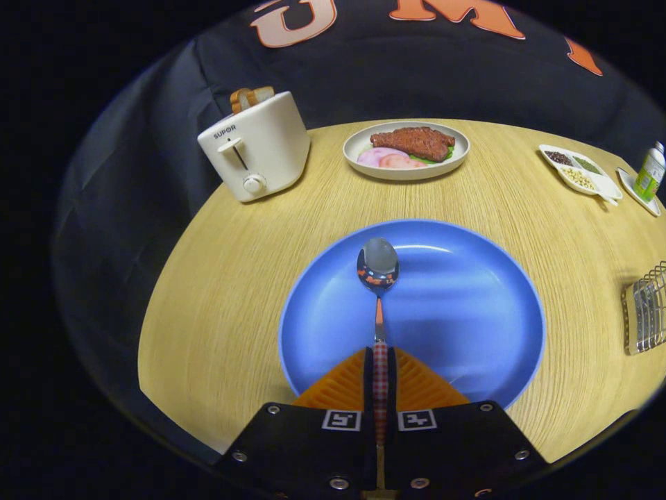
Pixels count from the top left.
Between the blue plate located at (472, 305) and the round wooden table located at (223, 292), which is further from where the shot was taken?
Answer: round wooden table
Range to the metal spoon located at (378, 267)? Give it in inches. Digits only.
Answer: 7.0
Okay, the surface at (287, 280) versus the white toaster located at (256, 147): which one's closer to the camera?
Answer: surface at (287, 280)
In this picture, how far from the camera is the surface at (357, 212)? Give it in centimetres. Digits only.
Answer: 27.6
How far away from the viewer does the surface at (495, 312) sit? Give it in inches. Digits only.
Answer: 5.6
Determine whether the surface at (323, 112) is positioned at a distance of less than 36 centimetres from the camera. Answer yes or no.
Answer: no
